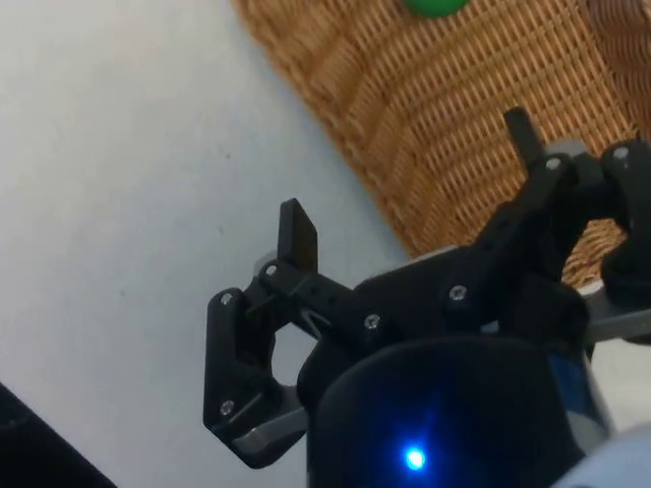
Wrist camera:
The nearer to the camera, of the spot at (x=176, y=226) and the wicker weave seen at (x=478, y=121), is the wicker weave seen at (x=478, y=121).
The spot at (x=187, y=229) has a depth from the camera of 19 in.
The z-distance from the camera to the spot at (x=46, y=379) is 24 in.
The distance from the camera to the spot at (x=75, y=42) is 16 in.
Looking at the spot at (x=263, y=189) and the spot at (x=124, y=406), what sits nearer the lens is the spot at (x=263, y=189).
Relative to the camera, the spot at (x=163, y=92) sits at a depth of 16 in.
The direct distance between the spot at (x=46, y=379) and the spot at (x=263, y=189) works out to 12 in.
